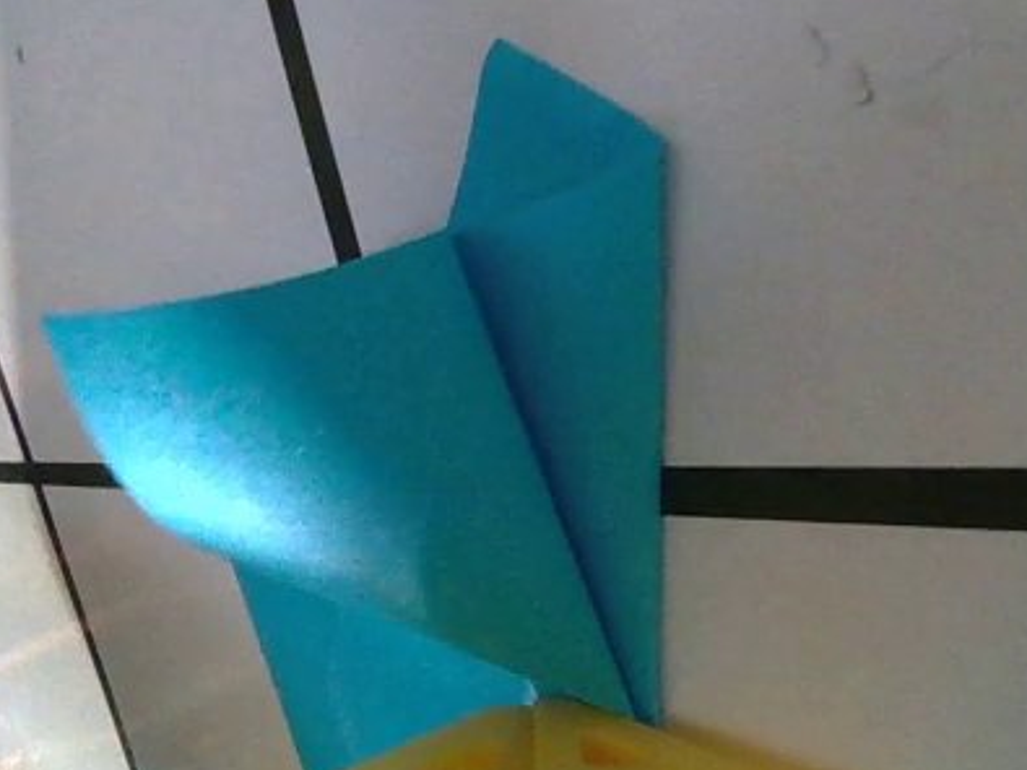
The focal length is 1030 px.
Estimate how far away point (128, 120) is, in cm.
11.6
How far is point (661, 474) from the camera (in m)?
0.078
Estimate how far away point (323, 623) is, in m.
0.114
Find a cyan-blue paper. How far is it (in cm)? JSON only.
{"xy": [409, 430], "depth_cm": 8.0}
